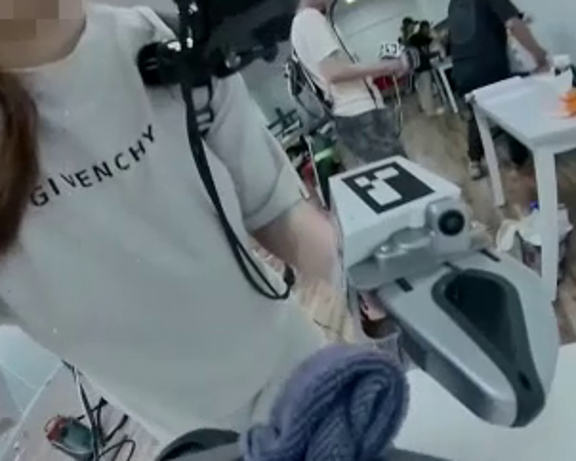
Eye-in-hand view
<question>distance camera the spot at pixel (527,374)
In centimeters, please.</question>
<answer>~9.0 centimeters</answer>
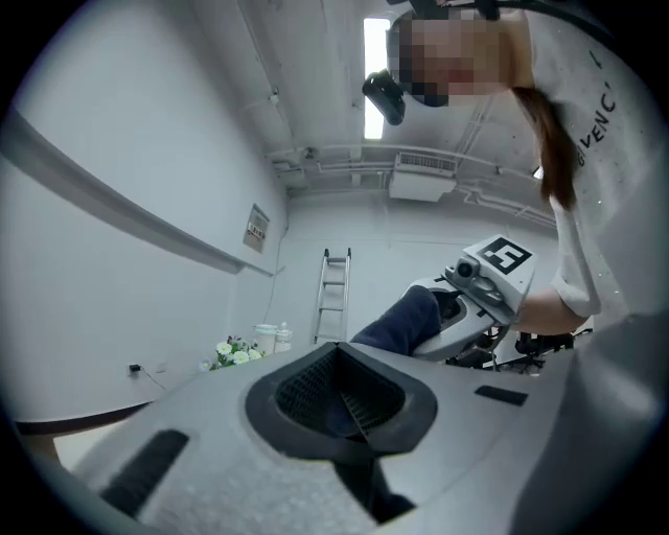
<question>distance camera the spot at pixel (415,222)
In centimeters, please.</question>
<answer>~253.2 centimeters</answer>
